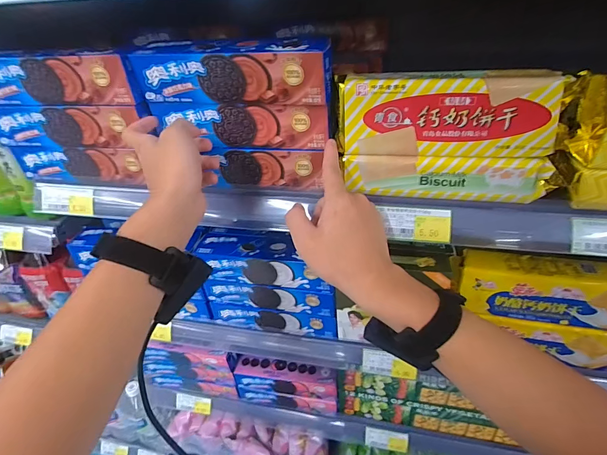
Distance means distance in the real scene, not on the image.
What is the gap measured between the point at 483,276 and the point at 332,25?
465 millimetres

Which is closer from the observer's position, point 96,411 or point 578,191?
point 96,411

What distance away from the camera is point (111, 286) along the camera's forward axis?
27.1cm

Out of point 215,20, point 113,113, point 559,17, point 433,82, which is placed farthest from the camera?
point 215,20

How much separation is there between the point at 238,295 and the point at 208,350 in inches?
8.08

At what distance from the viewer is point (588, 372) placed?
50.7cm

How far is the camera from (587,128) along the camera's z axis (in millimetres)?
324

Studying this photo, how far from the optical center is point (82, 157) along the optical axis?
454mm

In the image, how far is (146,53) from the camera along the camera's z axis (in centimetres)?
35.8

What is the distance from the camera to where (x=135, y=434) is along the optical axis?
98.4 centimetres

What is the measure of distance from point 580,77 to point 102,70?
0.49 m

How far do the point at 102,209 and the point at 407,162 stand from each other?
0.41m

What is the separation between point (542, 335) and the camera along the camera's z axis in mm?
491

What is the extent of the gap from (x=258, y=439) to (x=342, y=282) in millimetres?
715

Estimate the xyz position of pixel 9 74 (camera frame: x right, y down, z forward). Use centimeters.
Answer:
(-33.6, -17.7, 39.5)

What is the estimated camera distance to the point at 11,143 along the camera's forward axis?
1.515 feet

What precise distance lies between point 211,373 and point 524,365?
630 mm

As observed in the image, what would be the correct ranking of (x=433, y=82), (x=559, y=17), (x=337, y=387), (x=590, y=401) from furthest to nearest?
(x=337, y=387), (x=559, y=17), (x=433, y=82), (x=590, y=401)

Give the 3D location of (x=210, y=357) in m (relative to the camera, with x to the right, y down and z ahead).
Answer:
(-0.184, 0.255, 0.714)

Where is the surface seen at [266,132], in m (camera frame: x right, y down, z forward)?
(-0.042, -0.110, 0.390)

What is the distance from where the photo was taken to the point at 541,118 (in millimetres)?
319

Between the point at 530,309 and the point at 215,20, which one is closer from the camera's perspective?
the point at 530,309

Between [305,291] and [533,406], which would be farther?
[305,291]
